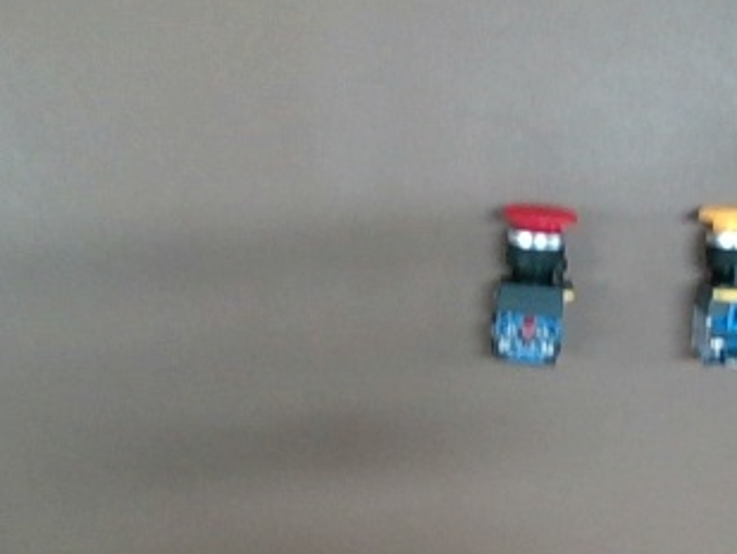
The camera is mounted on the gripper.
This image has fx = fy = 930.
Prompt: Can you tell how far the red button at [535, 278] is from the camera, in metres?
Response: 0.456 metres

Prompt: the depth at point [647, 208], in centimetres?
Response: 46.8 centimetres

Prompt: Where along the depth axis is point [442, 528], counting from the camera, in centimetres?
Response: 50.6 centimetres

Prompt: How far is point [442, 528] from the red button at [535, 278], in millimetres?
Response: 154 millimetres

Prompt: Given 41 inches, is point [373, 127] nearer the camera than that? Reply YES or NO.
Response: YES

